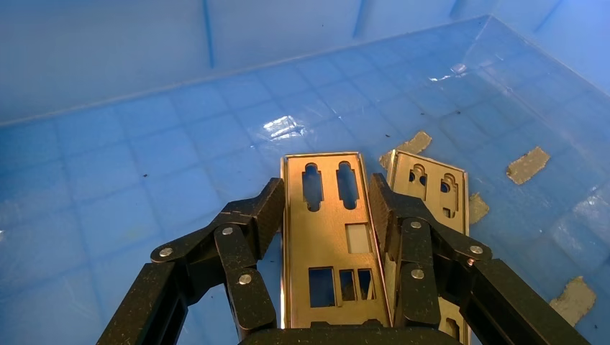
Could you tell me how far apart pixel x=555, y=29 and pixel x=395, y=176 really are? (Unit: inches)
10.0 inches
At which pixel can you see a thin silvery punched metal plate, and how far away, in inches?
x=328, y=237, 6.3 inches
Please tell me the depth of pixel x=193, y=94 as seen from the camera. (Unit: inches)
8.6 inches
